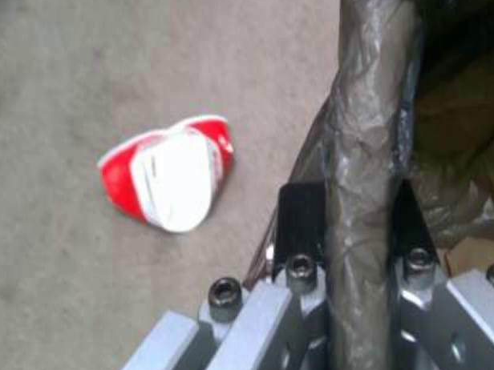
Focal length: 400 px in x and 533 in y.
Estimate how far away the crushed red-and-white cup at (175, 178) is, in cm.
45.6
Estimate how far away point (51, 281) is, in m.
0.419
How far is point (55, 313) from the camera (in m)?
0.403
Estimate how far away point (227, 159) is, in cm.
50.4
